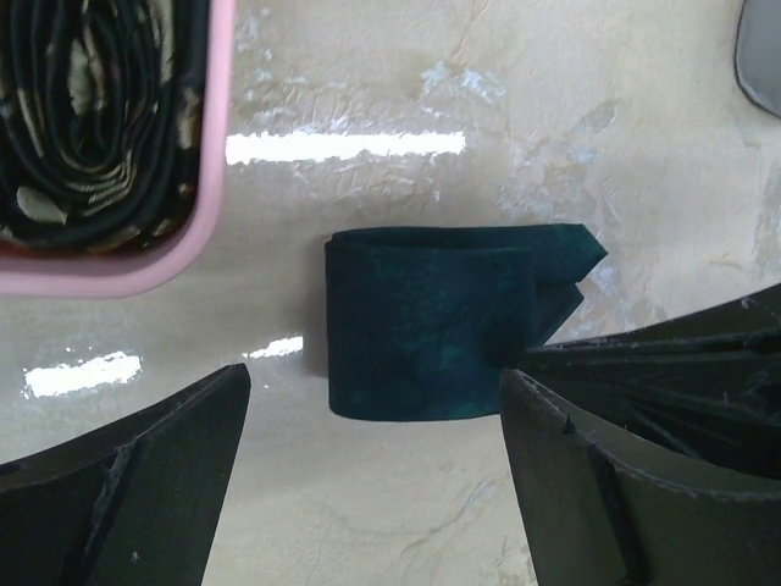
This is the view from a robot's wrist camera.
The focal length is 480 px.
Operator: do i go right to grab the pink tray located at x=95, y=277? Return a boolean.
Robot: False
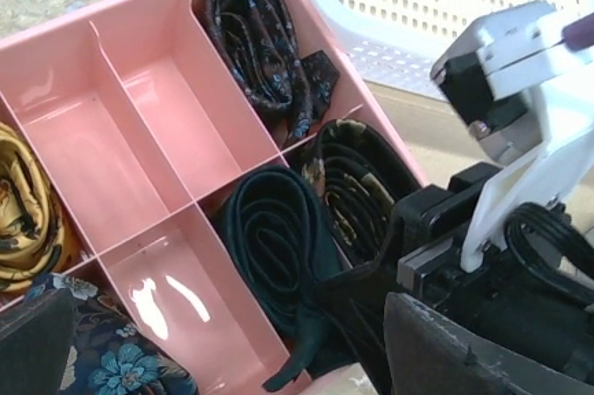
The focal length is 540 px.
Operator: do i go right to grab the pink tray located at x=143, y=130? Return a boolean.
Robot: False
